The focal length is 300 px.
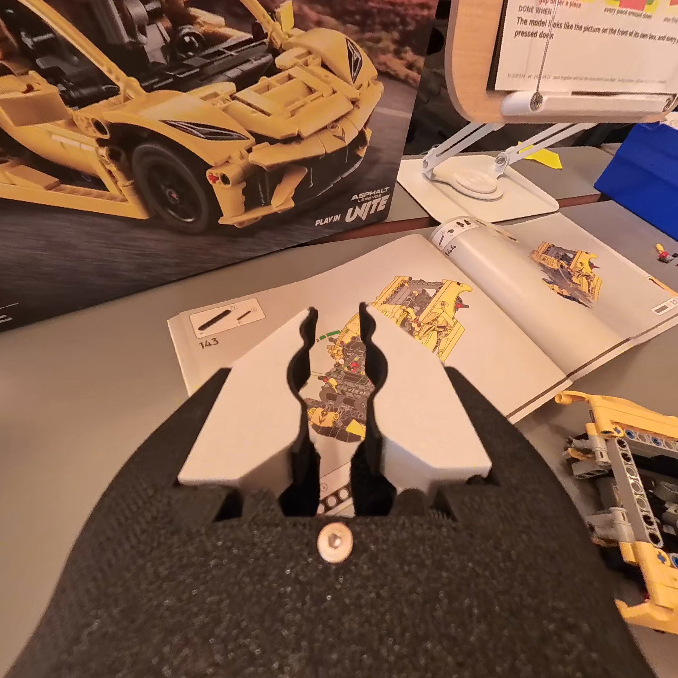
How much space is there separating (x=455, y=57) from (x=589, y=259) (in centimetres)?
28.6

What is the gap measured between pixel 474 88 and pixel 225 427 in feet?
1.032

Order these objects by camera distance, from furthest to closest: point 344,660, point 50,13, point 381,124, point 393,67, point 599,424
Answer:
point 381,124 → point 393,67 → point 599,424 → point 50,13 → point 344,660

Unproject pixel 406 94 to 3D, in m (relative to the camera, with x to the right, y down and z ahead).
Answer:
(0.058, -0.209, 0.252)

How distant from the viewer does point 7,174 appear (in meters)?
0.157

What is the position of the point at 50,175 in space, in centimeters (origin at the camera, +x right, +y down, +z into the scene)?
(-16.2, -9.1, 16.6)

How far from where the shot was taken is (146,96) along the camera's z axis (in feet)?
0.542

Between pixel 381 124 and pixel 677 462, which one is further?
pixel 381 124

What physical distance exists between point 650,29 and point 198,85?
0.409m

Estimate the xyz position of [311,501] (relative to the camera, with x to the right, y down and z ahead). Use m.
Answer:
(-0.016, 0.094, 0.171)

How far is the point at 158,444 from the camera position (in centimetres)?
7.1

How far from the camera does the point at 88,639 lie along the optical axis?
1.60 inches

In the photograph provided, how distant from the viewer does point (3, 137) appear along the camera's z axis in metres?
0.147

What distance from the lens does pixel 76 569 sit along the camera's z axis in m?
0.050

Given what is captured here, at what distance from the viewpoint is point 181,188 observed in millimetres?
207

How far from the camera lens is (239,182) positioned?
0.739 feet

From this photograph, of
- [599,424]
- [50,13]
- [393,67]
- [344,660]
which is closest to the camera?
[344,660]

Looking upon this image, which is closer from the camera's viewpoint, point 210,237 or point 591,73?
point 210,237

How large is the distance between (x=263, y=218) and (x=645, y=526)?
0.318 metres

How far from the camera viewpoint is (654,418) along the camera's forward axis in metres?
0.184

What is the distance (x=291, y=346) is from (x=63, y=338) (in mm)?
213

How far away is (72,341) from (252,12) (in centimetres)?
23.9
